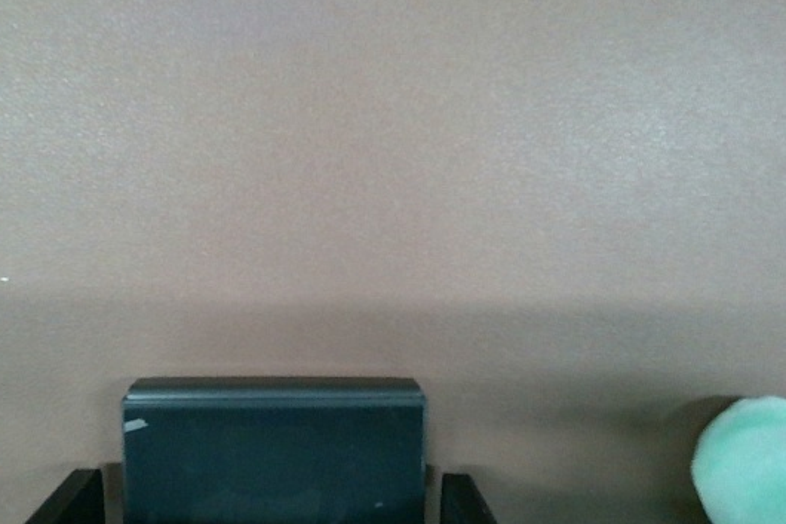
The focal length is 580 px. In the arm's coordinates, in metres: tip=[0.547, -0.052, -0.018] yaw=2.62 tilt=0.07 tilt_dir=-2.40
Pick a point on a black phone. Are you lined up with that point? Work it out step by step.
Black phone: pixel (270, 469)
Spot straight below the gripper: (277, 487)
Offset right in the picture ≈ 0.000 m
Offset up in the picture ≈ 0.015 m
Picture right, in the arm's axes = (cos(yaw), sin(yaw)) = (cos(2.62), sin(2.62)) = (-0.867, 0.498)
Picture up, in the arm's axes = (-sin(yaw), cos(yaw)) = (-0.498, -0.867)
Move = offset right · picture right + offset up · picture up = 0.000 · (-0.867, 0.498) + 0.015 · (-0.498, -0.867) = (-0.007, -0.013) m
Goal = tip + move = (0.547, -0.052) + (-0.007, -0.013) = (0.540, -0.065) m
Length of the move = √((-0.007)² + (-0.013)²) = 0.015 m
Lined up (within 0.02 m)? 0.015 < 0.02, so yes
